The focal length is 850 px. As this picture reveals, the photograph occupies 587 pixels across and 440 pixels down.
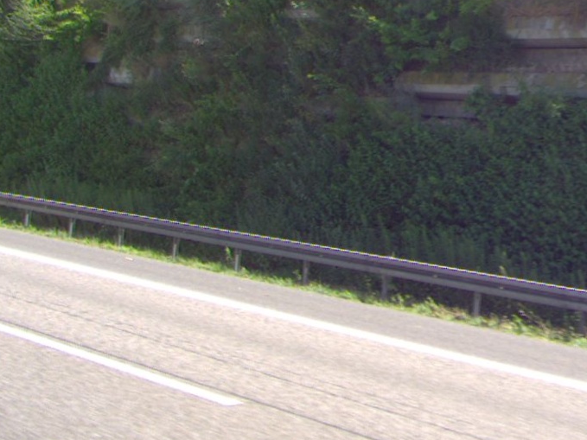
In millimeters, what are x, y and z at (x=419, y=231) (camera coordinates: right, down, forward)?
(2533, 214, 17235)

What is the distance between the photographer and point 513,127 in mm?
16534

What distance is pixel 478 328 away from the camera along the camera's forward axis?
12.5 m

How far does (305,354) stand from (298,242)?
34.6 feet

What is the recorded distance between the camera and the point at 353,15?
20185 mm

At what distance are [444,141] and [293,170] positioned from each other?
417 centimetres

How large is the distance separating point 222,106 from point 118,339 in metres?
15.0

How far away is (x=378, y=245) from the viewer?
17863 mm

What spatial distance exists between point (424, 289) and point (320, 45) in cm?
716

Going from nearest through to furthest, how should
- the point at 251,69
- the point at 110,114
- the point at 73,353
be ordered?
the point at 73,353 < the point at 251,69 < the point at 110,114

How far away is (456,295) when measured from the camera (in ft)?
53.5

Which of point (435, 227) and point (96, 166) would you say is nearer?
point (435, 227)

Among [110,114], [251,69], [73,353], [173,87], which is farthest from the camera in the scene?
[110,114]

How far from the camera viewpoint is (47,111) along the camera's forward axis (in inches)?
1123

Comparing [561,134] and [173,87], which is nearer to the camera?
[561,134]

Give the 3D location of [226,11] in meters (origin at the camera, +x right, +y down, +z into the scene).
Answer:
(-1.69, -5.46, 24.49)

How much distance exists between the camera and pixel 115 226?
68.0 feet

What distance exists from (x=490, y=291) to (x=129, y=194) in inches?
477

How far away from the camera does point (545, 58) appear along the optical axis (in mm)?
18192

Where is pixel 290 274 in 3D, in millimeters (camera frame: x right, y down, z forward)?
(-24, 1115, 18791)

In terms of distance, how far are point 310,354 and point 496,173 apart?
9109 millimetres

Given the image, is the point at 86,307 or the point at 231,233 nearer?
the point at 86,307

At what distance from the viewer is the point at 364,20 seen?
19.9m
